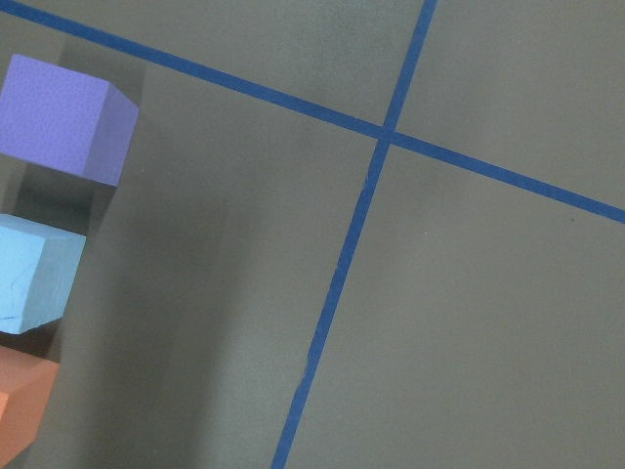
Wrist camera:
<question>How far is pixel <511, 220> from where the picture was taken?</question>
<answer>Approximately 35.5 cm.</answer>
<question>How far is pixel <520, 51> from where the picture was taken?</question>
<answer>Approximately 35.5 cm.</answer>
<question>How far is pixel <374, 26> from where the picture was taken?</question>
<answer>Approximately 34.7 cm.</answer>
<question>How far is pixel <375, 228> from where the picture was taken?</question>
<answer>Approximately 34.8 cm.</answer>
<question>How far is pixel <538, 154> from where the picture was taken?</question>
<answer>Approximately 35.7 cm.</answer>
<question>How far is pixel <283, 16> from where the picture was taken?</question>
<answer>Approximately 34.3 cm.</answer>
